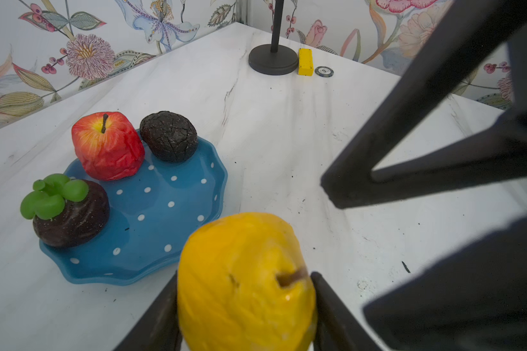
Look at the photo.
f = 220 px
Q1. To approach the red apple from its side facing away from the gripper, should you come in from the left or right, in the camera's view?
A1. left

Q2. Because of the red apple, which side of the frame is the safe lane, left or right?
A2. right

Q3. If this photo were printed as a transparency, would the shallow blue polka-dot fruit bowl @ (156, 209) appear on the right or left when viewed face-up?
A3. left

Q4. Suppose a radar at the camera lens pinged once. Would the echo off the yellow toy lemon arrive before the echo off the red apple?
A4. yes

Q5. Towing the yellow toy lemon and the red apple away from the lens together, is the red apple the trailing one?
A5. no

